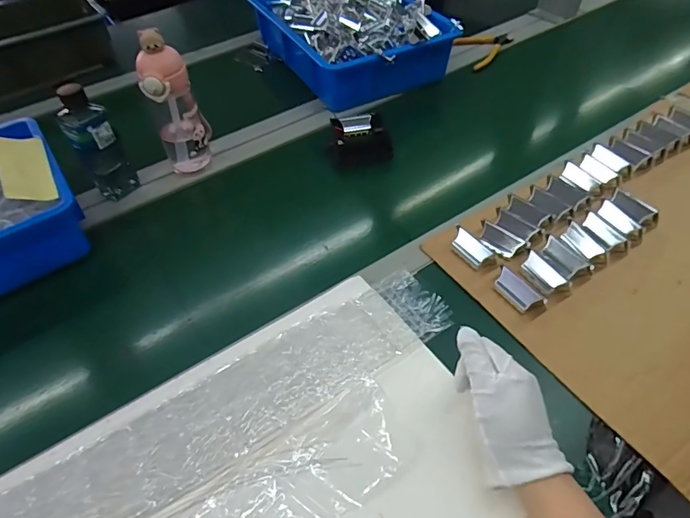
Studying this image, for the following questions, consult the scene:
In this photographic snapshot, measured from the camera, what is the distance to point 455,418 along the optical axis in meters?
0.444

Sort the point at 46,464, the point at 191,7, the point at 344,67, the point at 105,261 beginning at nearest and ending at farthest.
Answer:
the point at 46,464 → the point at 105,261 → the point at 344,67 → the point at 191,7

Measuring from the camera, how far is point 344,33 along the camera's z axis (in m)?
0.844

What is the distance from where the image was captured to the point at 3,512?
384mm

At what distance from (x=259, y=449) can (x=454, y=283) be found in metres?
0.293

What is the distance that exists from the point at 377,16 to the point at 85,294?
2.375ft

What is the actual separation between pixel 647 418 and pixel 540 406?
0.440ft

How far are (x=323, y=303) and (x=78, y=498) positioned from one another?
1.006 ft

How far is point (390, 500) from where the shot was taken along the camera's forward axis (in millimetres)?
398

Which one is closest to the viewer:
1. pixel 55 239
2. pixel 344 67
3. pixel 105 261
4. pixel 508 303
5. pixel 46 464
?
pixel 46 464

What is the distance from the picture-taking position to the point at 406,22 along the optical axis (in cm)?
85.0

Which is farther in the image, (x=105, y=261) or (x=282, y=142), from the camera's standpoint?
(x=282, y=142)

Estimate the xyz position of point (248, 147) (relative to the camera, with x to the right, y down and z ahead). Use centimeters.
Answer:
(-16.7, -19.2, 74.4)

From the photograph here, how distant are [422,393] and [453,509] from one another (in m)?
0.106

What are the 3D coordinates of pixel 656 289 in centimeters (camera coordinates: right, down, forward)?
(35.6, 3.5, 53.1)

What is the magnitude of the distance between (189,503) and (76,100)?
1.791ft

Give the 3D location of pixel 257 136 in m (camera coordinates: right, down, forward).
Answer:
(-0.153, -0.214, 0.755)

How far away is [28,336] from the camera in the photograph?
0.628 m

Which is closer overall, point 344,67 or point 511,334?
point 511,334

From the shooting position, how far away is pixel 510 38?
1015 mm

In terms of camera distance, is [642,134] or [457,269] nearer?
[457,269]

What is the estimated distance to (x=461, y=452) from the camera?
423mm

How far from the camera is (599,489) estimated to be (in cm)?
40.3
